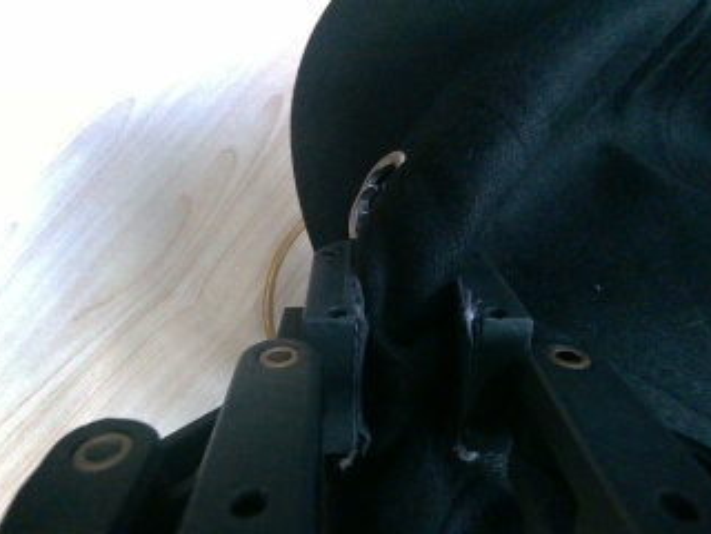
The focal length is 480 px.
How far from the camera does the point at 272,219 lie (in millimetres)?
323

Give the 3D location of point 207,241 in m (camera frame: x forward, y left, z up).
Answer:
(0.309, 0.095, 0.016)

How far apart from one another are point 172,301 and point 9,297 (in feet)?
0.285

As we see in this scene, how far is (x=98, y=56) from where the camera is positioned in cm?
28.5

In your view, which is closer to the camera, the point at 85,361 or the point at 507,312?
the point at 507,312

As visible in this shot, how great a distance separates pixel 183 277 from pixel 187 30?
6.16 inches

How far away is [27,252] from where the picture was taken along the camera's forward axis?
273mm

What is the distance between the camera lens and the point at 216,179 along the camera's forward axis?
310 millimetres

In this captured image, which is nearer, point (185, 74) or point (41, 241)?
point (41, 241)

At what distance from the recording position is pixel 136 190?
0.962 ft

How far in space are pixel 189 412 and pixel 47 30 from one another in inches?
9.56

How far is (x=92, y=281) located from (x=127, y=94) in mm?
115

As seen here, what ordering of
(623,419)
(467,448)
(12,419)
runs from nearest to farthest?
1. (623,419)
2. (467,448)
3. (12,419)

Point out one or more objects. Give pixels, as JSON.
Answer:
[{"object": "curved wire", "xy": [369, 190]}]

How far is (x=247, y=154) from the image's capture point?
1.041ft

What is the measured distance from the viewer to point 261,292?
0.321m

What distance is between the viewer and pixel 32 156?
273 mm

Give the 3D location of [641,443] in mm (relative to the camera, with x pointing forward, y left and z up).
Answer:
(57, -34, -21)
